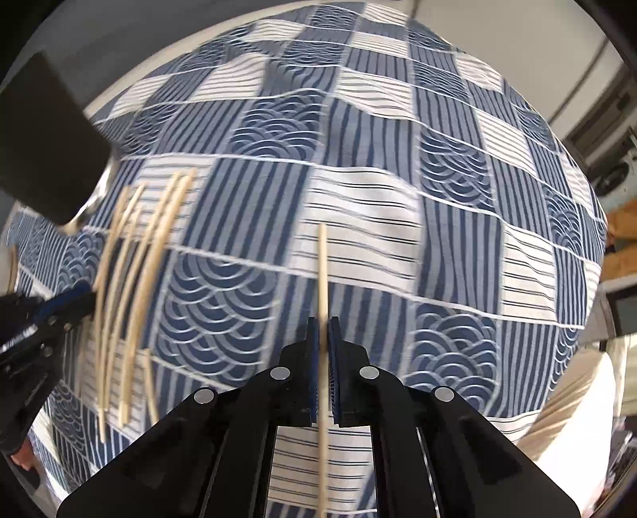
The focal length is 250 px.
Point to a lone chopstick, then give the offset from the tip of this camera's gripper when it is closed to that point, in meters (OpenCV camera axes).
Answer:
[323, 271], offset (0.002, -0.033, 0.007)

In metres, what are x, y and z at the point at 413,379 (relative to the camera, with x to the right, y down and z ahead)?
(0.054, 0.064, 0.120)

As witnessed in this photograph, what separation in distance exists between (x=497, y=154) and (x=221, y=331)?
0.880ft

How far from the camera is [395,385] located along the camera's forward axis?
0.231 feet

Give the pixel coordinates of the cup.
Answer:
(43,148)

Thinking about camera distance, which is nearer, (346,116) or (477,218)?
(477,218)

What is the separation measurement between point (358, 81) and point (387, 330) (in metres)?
0.22

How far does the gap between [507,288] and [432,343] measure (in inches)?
2.89

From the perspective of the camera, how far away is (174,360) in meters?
0.12

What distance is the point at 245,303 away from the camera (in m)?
0.13

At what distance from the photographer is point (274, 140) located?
0.529 ft

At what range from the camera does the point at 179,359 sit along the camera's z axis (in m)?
0.12

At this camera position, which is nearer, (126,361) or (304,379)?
(304,379)

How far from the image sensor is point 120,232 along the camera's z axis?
0.14m

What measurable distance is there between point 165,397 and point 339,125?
0.738ft

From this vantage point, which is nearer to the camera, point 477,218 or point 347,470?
point 347,470

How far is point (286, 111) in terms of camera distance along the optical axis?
17.0 centimetres

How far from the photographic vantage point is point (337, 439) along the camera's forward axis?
0.363 feet

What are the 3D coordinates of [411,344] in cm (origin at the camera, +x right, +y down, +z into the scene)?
(5.2, 4.4, 12.5)
